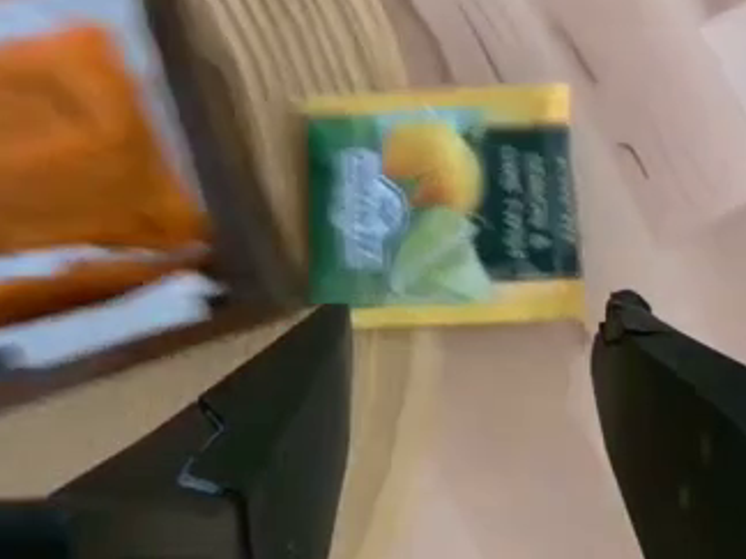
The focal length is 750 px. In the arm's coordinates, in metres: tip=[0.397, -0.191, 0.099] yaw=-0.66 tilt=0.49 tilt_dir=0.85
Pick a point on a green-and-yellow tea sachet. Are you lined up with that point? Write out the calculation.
Green-and-yellow tea sachet: at (443, 217)
Going straight down, the gripper lands at: (441, 329)
Error right in the picture ≈ 0.000 m
Error up in the picture ≈ 0.031 m
Picture right, in the arm's axes = (cos(yaw), sin(yaw)) = (cos(-0.66), sin(-0.66)) = (0.790, -0.613)
Picture up, in the arm's axes = (-sin(yaw), cos(yaw)) = (0.613, 0.790)
Move = error right · picture right + error up · picture up = 0.000 · (0.790, -0.613) + 0.031 · (0.613, 0.790) = (0.019, 0.024) m
Goal = tip + move = (0.397, -0.191) + (0.019, 0.024) = (0.416, -0.167) m
Length of the move = √(0.019² + 0.024²) = 0.031 m
Lined up (within 0.02 m)? 0.031 ≥ 0.02, so no
